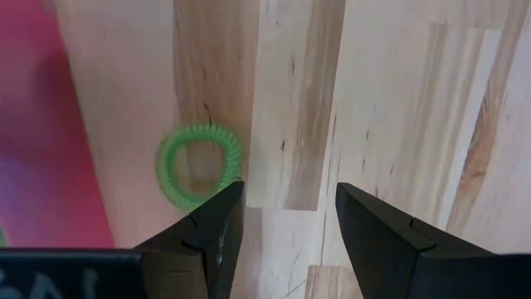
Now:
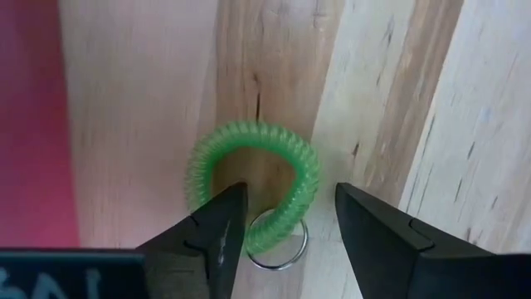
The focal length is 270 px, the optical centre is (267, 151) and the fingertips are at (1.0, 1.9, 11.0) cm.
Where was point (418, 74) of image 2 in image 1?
[318, 89]
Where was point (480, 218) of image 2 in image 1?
[384, 182]
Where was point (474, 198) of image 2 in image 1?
[376, 169]
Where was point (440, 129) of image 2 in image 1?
[342, 124]
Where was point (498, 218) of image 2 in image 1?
[396, 179]
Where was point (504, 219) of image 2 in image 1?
[401, 180]
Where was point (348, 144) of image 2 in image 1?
[276, 142]
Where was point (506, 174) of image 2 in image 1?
[395, 150]
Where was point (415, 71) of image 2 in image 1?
[315, 87]
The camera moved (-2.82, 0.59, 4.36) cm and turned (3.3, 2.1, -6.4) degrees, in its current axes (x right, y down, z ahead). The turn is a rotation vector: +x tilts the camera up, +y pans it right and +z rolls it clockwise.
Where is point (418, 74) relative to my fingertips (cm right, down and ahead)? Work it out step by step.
Same point in image 1: (318, 89)
Lens distortion: small
With the camera's turn undone = (318, 89) rotated by (-3.3, -2.1, 6.4) degrees = (313, 111)
Shift in x = 313 - 418 = -105 px
Pixels from centre = 313 - 267 = 46 px
Depth = (focal length · move right - pixels from centre · move ahead) / shift = (270 · (-2.82) - 46 · 4.36) / (-105) = (-761.4 - 200.56) / (-105) = -961.96 / (-105) = 9.2 cm
Right of the camera = (x - centre x) · depth / focal length = (418 - 267) · 9.2 / 270 = 5.1 cm
Down from the camera = (y - centre y) · depth / focal length = (74 - 151) · 9.2 / 270 = -2.6 cm
Offset = (right, down, depth) - fingertips = (5.1, -2.6, 9.2) - (1.0, 1.9, 11.0) = (4.1, -4.5, -1.8) cm
Is that point where the fingertips would close? no
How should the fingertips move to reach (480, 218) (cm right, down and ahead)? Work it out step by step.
Same point in image 1: (384, 182)
Lens distortion: small
With the camera's turn undone = (384, 182) rotated by (-3.3, -2.1, 6.4) degrees = (369, 210)
Shift in x = 369 - 480 = -111 px
Pixels from centre = 369 - 267 = 102 px
Depth = (focal length · move right - pixels from centre · move ahead) / shift = (270 · (-2.82) - 102 · 4.36) / (-111) = (-761.4 - 444.72) / (-111) = -1206.12 / (-111) = 10.9 cm
Right of the camera ≈ 8.8 cm
Down from the camera ≈ 2.7 cm
Offset = (right, down, depth) - fingertips = (8.8, 2.7, 10.9) - (1.0, 1.9, 11.0) = (7.8, 0.8, -0.1) cm
Is that point where the fingertips would close? no
